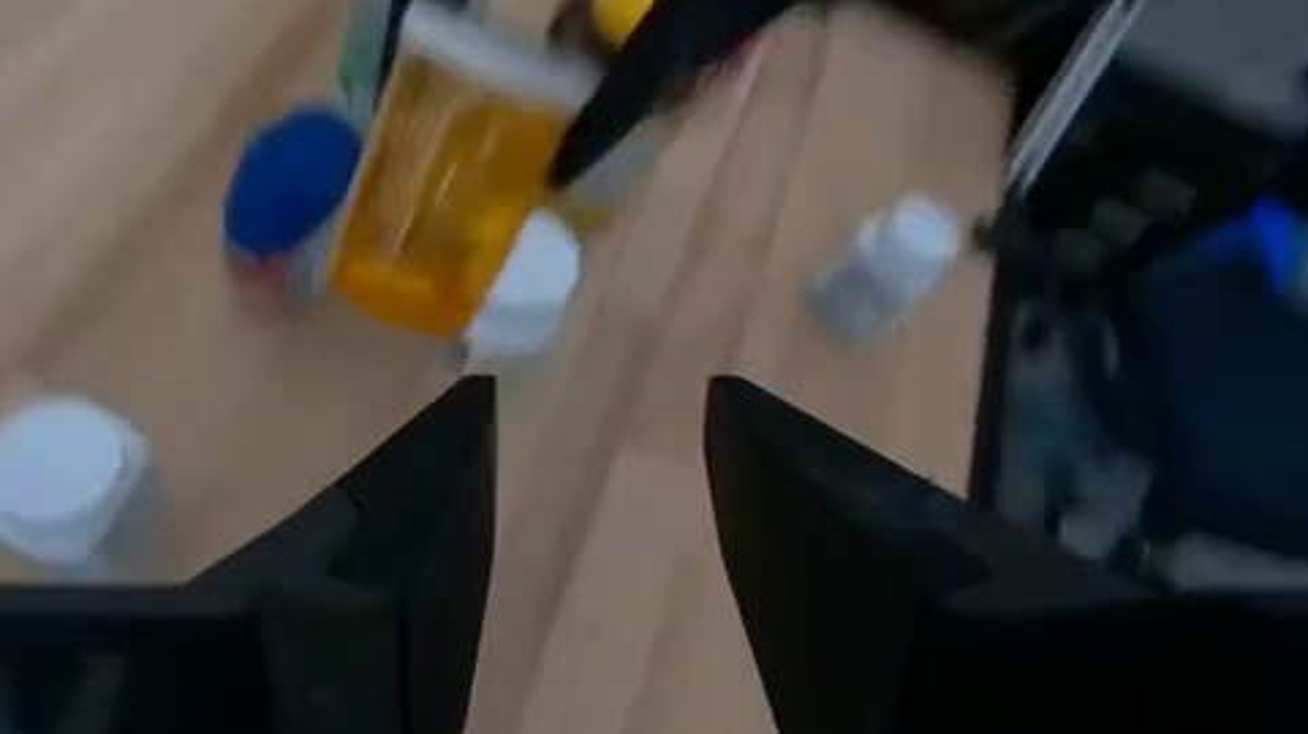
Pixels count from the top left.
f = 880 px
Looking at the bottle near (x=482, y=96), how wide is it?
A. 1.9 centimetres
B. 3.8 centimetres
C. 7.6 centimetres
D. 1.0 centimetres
B.
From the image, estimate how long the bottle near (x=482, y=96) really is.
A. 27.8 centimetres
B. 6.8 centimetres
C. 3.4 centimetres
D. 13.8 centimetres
B.
